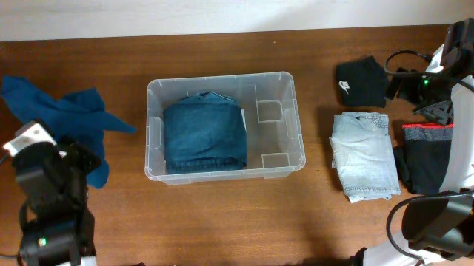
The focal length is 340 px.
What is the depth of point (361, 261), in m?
0.692
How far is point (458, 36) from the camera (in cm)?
57.6
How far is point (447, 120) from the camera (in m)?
0.677
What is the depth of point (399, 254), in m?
0.557
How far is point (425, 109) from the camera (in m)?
0.660
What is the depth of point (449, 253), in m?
0.493
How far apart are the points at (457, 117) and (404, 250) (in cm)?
22.3
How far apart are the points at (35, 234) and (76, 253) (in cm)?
6.2
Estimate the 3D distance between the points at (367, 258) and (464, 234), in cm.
24.0
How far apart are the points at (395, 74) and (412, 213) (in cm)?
31.2
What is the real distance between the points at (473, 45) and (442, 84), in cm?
9.3
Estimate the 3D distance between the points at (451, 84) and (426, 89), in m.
0.102
